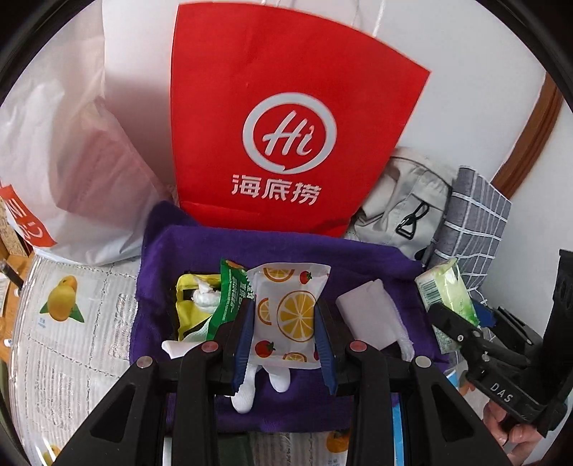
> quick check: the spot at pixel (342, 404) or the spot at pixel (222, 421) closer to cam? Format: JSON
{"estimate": "spot at pixel (222, 421)"}
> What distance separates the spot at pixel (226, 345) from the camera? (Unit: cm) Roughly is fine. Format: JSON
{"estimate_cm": 8}
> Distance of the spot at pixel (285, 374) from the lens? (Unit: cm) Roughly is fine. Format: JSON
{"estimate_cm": 17}
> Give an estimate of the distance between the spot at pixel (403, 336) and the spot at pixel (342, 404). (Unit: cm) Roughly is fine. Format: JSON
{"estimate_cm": 10}
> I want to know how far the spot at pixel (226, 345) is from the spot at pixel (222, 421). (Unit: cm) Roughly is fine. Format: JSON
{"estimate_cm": 13}
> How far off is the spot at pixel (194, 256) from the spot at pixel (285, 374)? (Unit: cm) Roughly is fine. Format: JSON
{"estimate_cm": 16}
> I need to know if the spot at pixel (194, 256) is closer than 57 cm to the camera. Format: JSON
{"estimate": true}
